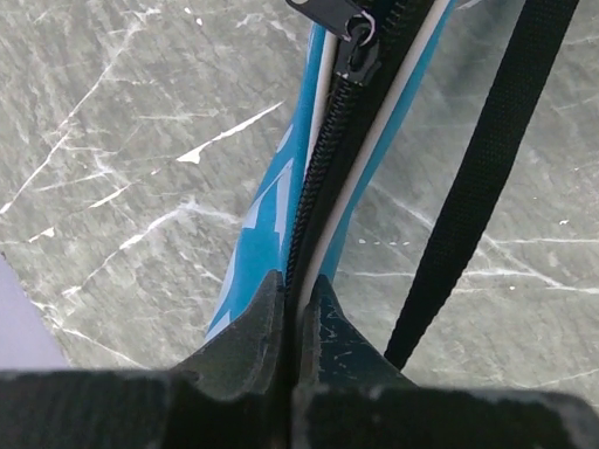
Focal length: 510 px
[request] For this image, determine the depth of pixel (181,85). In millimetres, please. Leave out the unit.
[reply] 347
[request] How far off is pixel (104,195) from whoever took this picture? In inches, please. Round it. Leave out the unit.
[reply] 17
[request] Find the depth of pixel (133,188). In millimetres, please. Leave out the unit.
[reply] 403
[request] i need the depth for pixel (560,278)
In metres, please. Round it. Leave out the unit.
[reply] 0.28
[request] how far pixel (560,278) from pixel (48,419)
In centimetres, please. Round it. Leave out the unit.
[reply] 29
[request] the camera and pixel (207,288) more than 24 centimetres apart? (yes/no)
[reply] yes
